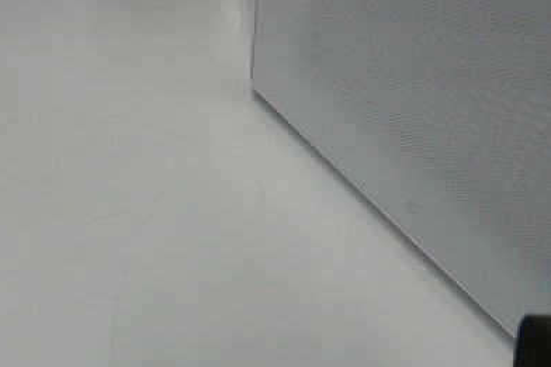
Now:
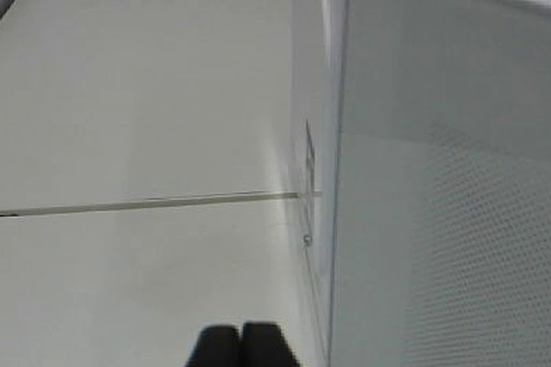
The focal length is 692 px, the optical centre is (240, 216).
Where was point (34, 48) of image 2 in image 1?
out of view
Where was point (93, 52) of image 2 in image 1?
out of view
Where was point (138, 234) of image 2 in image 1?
out of view
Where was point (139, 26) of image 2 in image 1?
out of view
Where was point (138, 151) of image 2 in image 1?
out of view
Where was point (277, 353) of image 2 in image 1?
on the gripper
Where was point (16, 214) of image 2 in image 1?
out of view
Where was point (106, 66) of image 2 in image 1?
out of view
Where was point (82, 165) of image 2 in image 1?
out of view
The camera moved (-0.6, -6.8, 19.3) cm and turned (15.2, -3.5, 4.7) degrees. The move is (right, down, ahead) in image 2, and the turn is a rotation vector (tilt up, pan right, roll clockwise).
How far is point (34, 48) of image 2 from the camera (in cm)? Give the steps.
In image 1: out of view, so can't triangulate
Estimated depth ≈ 92.0 cm
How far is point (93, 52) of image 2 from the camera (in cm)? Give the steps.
In image 1: out of view, so can't triangulate
Estimated depth ≈ 89.4 cm
